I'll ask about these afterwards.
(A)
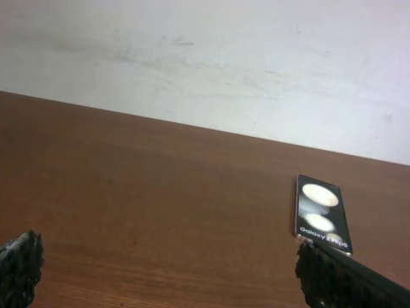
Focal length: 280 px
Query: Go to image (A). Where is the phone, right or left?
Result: Right
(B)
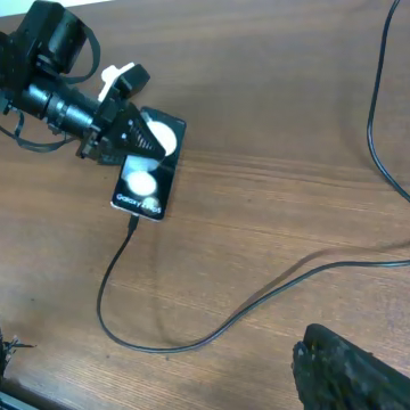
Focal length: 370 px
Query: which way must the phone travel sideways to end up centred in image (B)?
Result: Right
